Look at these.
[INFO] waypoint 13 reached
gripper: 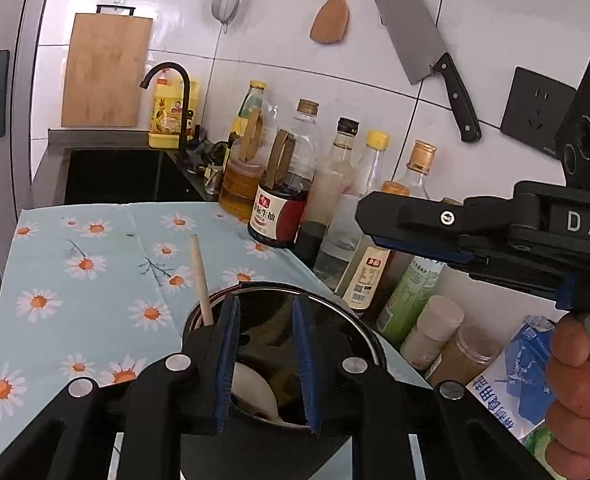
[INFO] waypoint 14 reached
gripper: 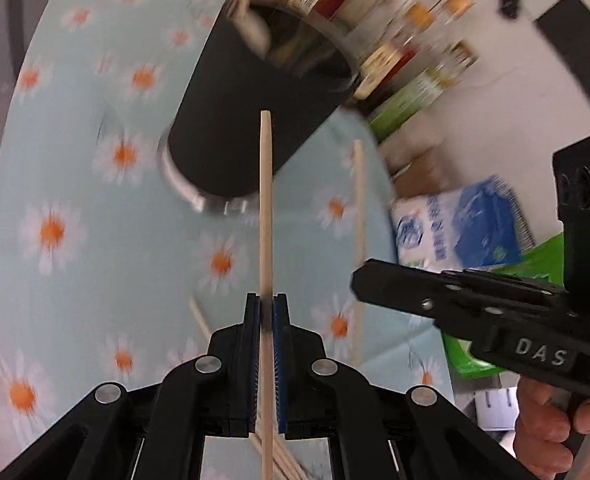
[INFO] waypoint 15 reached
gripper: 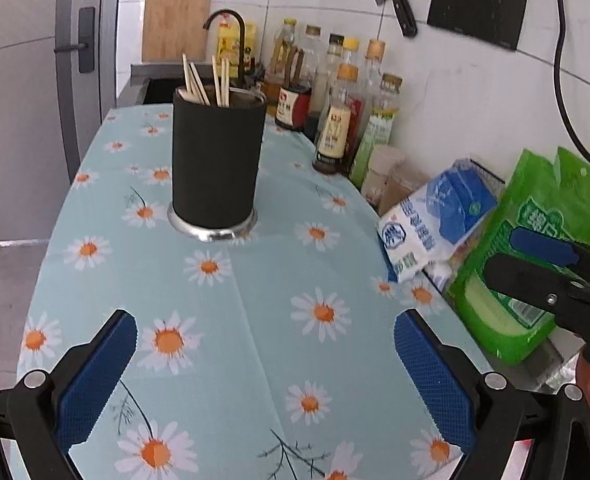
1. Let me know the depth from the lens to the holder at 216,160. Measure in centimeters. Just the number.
32.6
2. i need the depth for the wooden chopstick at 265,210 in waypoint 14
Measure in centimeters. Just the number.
12.8
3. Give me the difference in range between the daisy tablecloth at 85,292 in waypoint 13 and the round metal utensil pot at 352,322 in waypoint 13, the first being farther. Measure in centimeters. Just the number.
14.7
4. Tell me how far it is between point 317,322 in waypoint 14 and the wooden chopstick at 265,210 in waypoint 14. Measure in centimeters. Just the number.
19.9
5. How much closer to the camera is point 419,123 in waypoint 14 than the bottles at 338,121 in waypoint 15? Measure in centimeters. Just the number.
13.9
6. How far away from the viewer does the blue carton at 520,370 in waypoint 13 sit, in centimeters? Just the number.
27.1
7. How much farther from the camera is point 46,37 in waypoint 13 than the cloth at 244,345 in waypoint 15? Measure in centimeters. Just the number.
29.9
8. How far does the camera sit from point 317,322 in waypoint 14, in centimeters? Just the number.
30.1
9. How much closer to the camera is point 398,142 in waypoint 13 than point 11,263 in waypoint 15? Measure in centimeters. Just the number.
75.9
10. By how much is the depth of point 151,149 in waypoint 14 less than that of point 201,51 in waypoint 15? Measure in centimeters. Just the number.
79.5
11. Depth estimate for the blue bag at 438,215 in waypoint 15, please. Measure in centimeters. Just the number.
38.5
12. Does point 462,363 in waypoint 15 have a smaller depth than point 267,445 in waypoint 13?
Yes
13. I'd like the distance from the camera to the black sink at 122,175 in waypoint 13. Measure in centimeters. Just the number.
87.3
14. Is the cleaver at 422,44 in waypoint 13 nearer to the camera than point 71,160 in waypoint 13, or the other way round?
cleaver at 422,44 in waypoint 13
